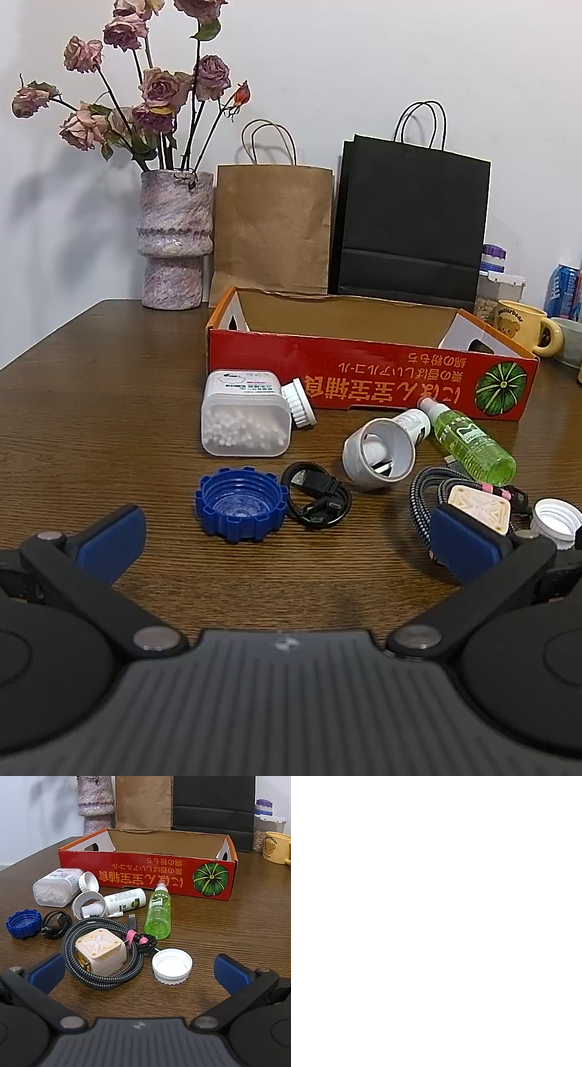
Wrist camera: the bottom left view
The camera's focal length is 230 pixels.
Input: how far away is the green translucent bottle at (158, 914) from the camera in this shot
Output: 28.0 centimeters.
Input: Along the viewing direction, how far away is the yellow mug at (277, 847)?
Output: Somewhere near 54.4 centimeters.
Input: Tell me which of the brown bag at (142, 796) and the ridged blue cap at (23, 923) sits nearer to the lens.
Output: the ridged blue cap
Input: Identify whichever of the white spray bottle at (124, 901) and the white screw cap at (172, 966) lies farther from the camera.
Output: The white spray bottle is the farther one.
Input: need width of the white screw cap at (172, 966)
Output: About 4.1 centimeters across.
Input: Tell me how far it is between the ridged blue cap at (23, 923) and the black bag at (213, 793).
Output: I'd say 61.3 centimeters.
